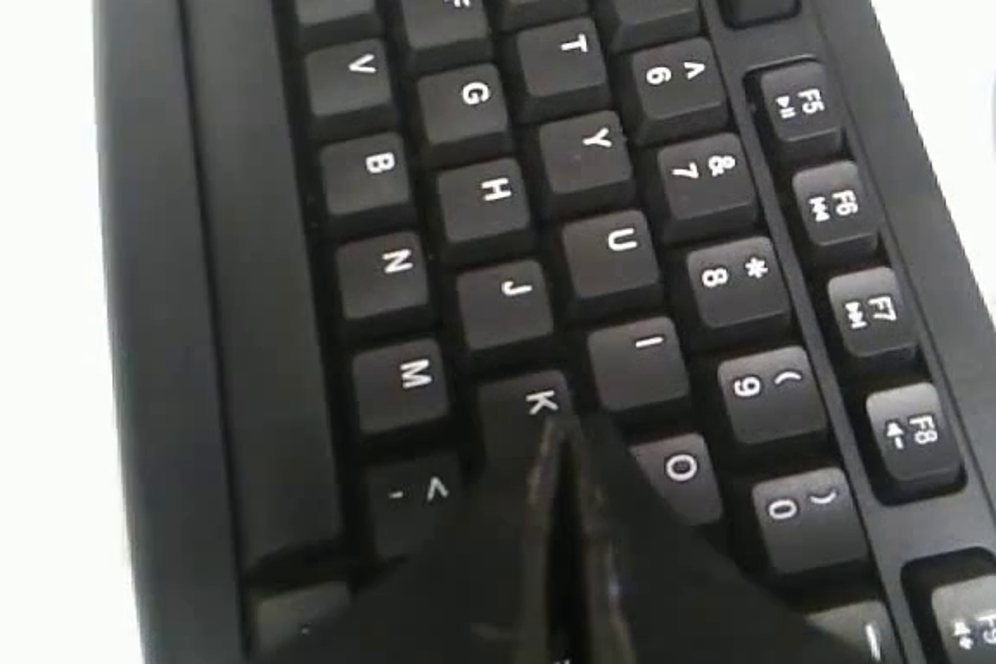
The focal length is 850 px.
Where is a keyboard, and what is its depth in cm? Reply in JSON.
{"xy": [466, 111], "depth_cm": 14.8}
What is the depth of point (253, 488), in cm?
13.3
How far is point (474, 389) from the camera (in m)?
0.134
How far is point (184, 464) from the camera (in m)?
0.136
